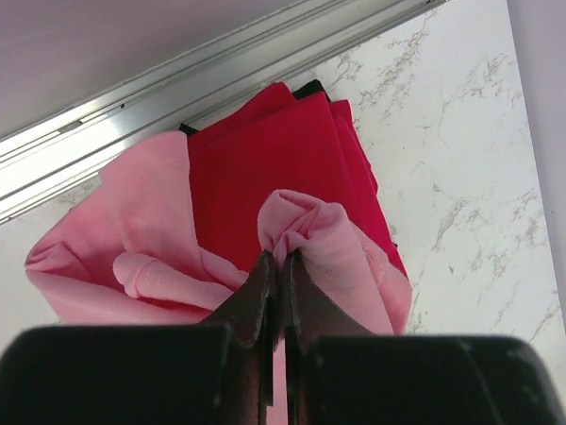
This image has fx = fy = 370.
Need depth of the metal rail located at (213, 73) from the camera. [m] Estimated at 0.331 metres.
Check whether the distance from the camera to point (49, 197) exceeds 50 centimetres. no
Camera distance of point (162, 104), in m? Roughly 0.319 metres from the viewpoint.
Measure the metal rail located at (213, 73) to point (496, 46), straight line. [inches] Around 12.5 inches, point to point.
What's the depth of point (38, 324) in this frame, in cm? 29.5 centimetres, roughly.
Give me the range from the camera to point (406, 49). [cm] Somewhere near 36.7 centimetres.
